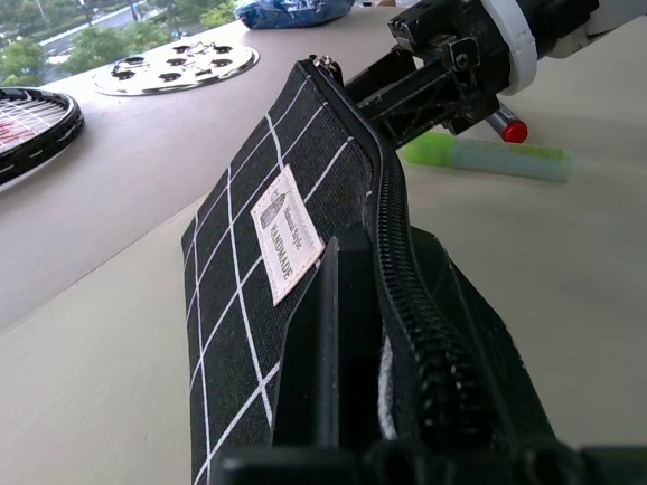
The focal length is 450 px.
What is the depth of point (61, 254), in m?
0.260
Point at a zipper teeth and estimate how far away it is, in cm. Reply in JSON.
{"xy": [460, 392], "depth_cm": 6.0}
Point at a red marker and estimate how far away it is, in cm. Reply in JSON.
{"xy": [510, 127], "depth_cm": 32.6}
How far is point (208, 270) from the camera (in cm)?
19.9
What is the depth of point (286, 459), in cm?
4.7
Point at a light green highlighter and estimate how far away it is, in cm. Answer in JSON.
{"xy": [433, 149], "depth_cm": 30.8}
